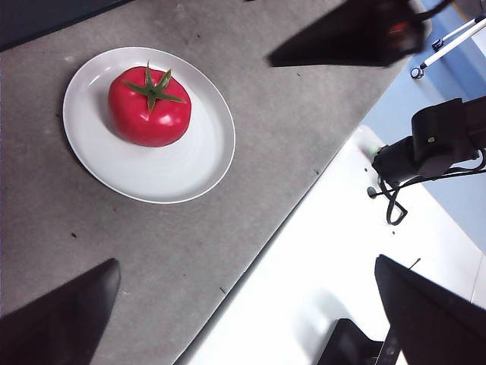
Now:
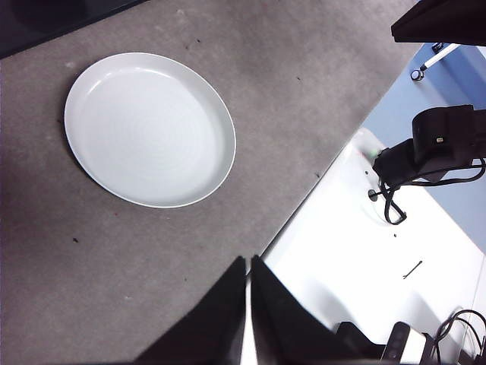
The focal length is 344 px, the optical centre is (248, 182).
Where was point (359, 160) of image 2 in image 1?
[359, 158]
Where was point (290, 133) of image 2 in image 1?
[290, 129]
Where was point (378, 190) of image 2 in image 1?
[378, 188]
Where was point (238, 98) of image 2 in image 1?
[237, 94]
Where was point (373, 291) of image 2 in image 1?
[371, 288]
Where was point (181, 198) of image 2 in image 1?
[180, 193]
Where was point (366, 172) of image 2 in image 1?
[365, 170]
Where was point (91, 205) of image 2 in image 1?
[90, 200]
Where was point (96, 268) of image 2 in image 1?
[95, 263]
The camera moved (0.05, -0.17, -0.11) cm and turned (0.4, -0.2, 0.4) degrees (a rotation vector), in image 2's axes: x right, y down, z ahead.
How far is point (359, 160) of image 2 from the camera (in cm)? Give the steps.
Same point in image 1: (359, 158)
Lens distortion: small
Without the rotation = (359, 158) rotated by (-0.4, 0.2, -0.4) degrees = (360, 160)
Disparity in x = 360 - 359 = 1 px, too small to triangulate
Depth by eye ≈ 55.0 cm
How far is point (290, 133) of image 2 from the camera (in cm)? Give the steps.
Same point in image 1: (290, 129)
Lens distortion: small
Without the rotation = (290, 129) rotated by (-0.4, 0.2, -0.4) degrees = (291, 131)
Disparity in y = 131 - 133 = -2 px, too small to triangulate
Depth by eye ≈ 50.1 cm
